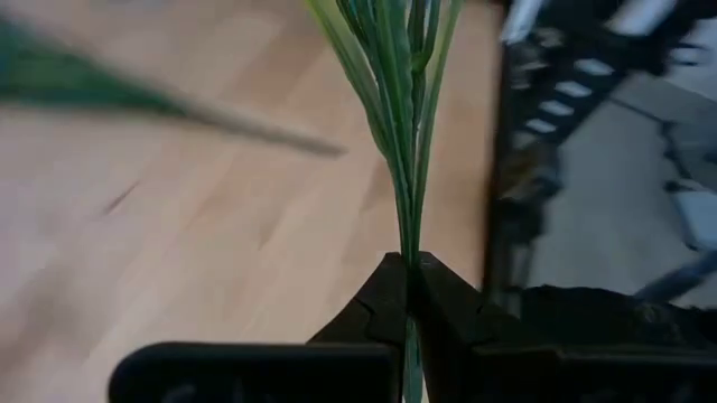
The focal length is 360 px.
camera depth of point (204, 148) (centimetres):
25.4
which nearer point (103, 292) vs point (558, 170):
point (103, 292)
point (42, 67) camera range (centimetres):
25.3
